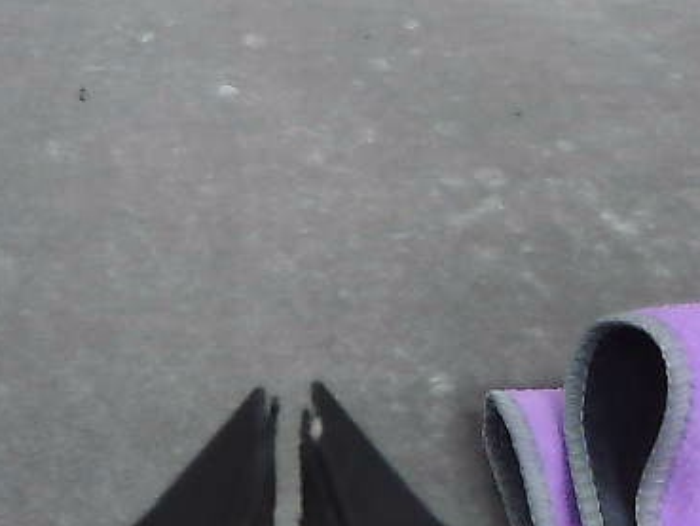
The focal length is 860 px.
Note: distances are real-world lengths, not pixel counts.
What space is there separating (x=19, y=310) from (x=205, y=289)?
0.068 meters

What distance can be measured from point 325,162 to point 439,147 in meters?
0.063

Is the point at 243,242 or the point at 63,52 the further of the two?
the point at 63,52

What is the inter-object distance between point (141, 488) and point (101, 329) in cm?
7.2

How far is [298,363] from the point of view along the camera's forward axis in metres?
0.302

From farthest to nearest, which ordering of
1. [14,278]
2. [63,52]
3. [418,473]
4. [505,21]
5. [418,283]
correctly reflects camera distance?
[505,21]
[63,52]
[418,283]
[14,278]
[418,473]

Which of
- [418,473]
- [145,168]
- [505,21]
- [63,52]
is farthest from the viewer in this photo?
[505,21]

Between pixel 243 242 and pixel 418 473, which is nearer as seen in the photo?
pixel 418 473

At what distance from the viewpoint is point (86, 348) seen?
0.295m

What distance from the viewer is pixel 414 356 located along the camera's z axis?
0.312 metres

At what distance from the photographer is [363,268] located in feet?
1.152

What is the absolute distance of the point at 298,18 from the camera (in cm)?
57.2

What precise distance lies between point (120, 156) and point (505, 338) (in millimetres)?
197

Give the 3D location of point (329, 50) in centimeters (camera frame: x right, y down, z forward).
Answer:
(-1.3, -13.3, 53.4)

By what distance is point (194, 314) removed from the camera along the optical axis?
316 millimetres

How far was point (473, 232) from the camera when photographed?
382 mm

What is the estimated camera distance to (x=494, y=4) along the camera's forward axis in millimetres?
635

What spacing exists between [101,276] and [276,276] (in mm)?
68

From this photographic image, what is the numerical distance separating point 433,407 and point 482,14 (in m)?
0.396

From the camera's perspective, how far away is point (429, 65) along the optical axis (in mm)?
530

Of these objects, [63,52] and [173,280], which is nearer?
[173,280]

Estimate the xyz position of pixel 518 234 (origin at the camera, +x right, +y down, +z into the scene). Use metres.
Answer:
(0.074, -0.013, 0.385)

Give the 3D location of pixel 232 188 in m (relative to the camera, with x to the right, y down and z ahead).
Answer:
(-0.054, -0.034, 0.389)
